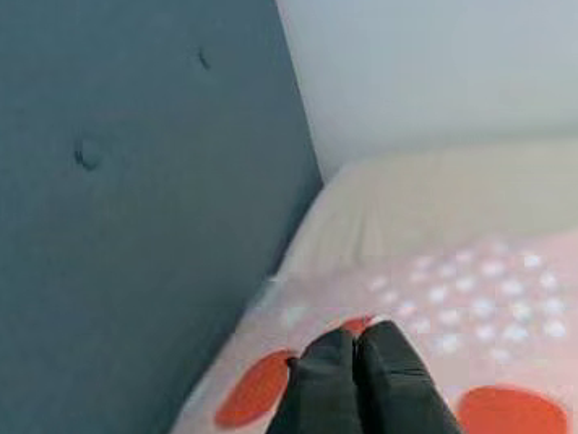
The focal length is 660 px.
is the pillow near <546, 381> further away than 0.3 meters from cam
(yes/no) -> yes
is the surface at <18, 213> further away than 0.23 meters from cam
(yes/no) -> yes
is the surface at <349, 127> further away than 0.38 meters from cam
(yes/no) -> yes
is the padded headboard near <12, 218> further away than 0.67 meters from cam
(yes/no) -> no
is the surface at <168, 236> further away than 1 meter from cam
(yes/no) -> no
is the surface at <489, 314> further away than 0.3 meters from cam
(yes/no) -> yes
